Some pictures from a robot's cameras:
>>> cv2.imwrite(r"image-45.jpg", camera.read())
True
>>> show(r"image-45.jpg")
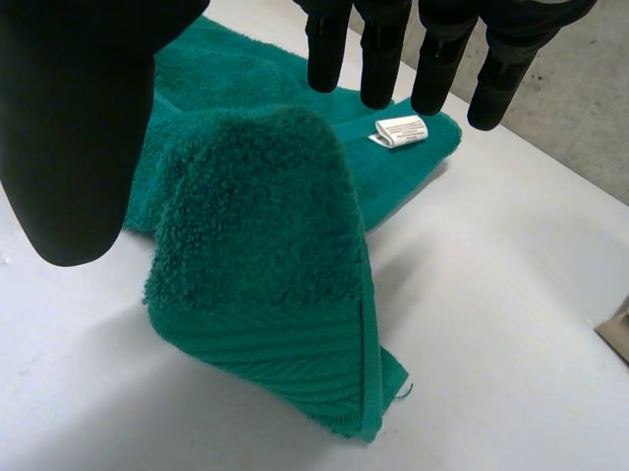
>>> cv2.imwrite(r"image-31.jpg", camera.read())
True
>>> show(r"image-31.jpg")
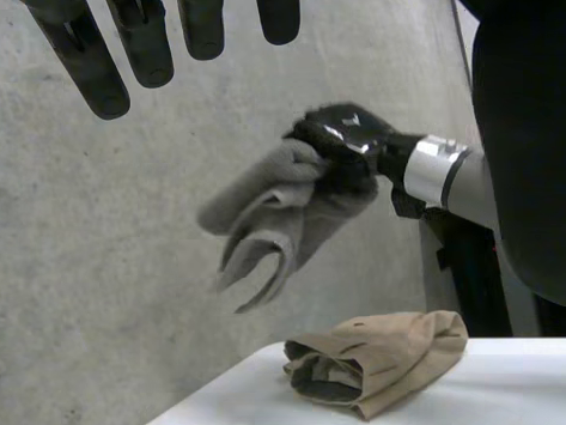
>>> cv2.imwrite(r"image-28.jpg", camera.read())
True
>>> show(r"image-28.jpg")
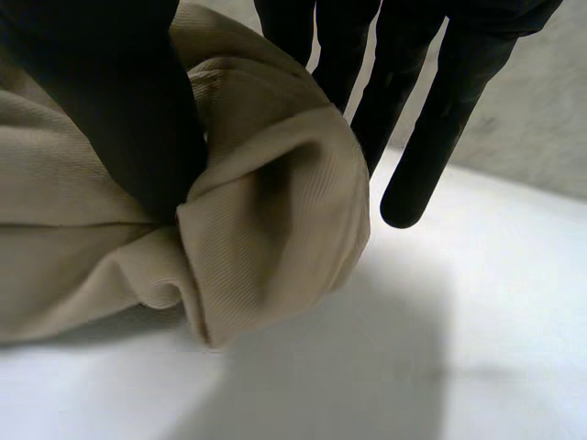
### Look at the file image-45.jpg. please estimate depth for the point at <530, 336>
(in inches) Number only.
9.1

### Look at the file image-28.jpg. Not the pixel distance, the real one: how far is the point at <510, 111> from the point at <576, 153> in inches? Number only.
4.2

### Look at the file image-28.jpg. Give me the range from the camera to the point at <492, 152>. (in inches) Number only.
21.7

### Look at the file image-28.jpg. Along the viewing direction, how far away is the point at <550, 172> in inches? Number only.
20.6

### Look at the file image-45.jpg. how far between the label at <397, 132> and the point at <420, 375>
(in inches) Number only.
7.3

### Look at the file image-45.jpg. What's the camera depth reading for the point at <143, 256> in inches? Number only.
6.9

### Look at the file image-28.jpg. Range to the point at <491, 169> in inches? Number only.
21.9

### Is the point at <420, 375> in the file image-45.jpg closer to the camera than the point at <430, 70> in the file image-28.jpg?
Yes.

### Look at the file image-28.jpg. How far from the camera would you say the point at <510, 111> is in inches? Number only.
20.7

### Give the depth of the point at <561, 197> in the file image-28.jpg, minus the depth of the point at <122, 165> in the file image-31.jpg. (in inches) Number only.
-11.4

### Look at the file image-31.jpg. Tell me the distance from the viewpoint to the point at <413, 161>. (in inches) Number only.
18.3

